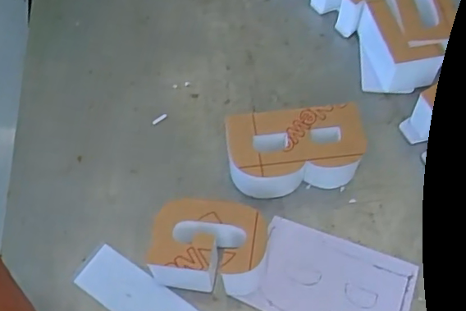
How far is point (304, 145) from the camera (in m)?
0.432
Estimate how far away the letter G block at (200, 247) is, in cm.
41.7
